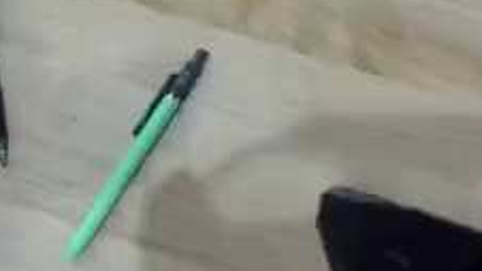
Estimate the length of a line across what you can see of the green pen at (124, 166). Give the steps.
Real span ≈ 14.4 cm
Edge pixels: (66, 254), (202, 50)
Span in pixels = √((202 − 66)² + (254 − 50)²) = 245 px
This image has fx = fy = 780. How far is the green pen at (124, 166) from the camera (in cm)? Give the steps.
Depth = focal length × real span ÷ span in pixels = 780 × 14.4 ÷ 245 = 45.8 cm
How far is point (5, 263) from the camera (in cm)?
47.2
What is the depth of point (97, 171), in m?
0.465
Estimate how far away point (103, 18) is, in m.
0.465
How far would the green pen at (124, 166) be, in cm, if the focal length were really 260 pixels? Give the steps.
Depth = focal length × real span ÷ span in pixels = 260 × 14.4 ÷ 245 = 15.3 cm
